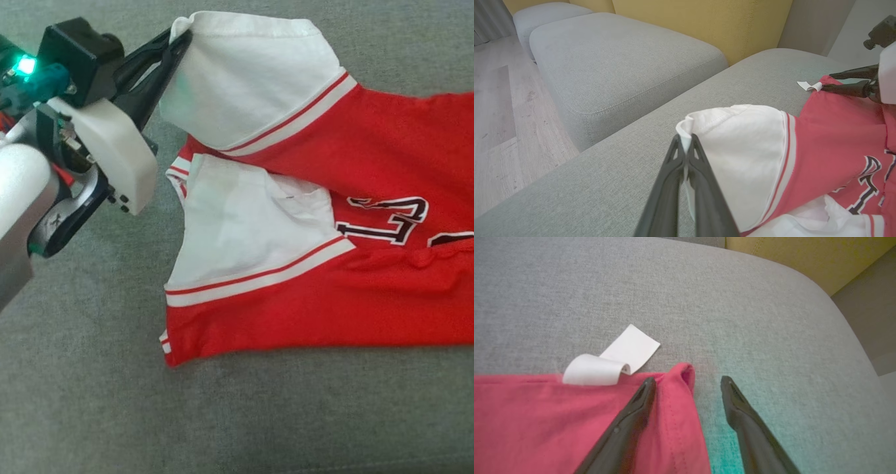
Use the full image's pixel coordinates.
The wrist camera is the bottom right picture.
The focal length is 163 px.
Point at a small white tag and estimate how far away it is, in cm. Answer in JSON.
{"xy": [612, 363], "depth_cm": 8.8}
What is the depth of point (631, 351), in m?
0.11
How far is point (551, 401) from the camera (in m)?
0.08
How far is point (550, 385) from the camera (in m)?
0.08
